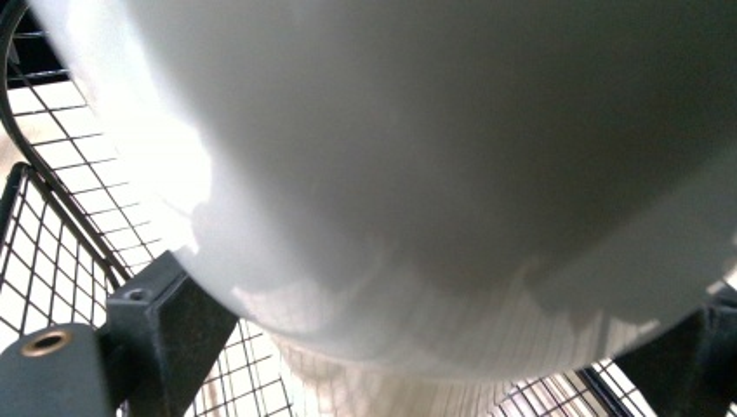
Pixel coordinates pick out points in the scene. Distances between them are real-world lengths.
Question: The point at x=633, y=390 to the point at x=708, y=367, how far?
Answer: I get 16.0 centimetres.

Question: What's the camera depth reading for the point at x=708, y=367?
Answer: Depth: 6.1 centimetres.

Question: The point at x=673, y=376 is how far from the camera?
Answer: The depth is 6.6 centimetres.

Question: Guess how far the point at x=138, y=393 is from the lens.
Answer: Maybe 6.5 centimetres.

Question: Can you tell me whether the point at x=214, y=397 or the point at x=150, y=278 is closer to the camera?
Answer: The point at x=150, y=278, I think.

Question: Looking at this photo, what's the depth of the point at x=200, y=395?
Answer: 18.0 centimetres or so.

Question: Can you measure the point at x=138, y=393 to the point at x=150, y=278?
Answer: Roughly 2.0 centimetres in a straight line.

